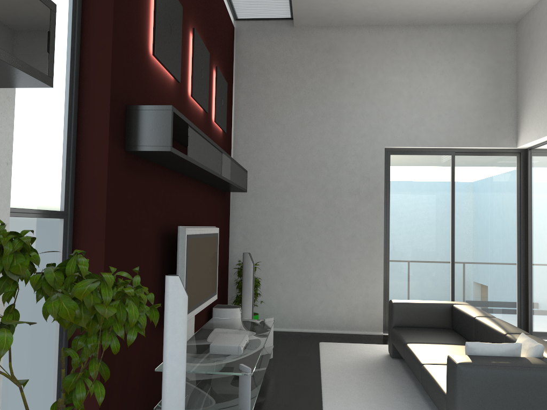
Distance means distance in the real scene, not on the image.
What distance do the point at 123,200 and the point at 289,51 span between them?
4.76m

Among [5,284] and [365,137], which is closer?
[5,284]

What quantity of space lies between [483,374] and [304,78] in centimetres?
509

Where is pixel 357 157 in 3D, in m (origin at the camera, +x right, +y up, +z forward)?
(1.22, 0.70, 6.95)

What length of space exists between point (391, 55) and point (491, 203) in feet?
8.51

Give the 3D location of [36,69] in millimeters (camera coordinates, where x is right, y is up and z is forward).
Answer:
(-788, 453, 1586)

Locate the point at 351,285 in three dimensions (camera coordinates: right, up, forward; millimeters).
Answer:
(1127, -1162, 6871)

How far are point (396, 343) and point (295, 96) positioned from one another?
378 centimetres

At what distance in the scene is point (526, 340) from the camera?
3.40 meters

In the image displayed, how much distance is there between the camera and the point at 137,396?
3.40m

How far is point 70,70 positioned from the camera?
110 inches

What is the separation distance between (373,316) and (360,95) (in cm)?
322

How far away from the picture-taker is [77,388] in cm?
120

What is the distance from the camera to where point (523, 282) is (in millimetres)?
6775

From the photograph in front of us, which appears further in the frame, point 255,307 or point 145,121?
point 255,307

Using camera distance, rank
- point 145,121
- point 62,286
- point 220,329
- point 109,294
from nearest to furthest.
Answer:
point 109,294 < point 62,286 < point 145,121 < point 220,329

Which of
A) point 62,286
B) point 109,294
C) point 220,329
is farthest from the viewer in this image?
point 220,329

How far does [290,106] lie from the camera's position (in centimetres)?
707

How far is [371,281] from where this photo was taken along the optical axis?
22.5 ft

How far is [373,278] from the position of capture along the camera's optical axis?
6.85 meters

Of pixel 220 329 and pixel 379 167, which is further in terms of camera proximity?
pixel 379 167

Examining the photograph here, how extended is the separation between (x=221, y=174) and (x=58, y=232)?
90.3 inches

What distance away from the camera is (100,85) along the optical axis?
2875 mm
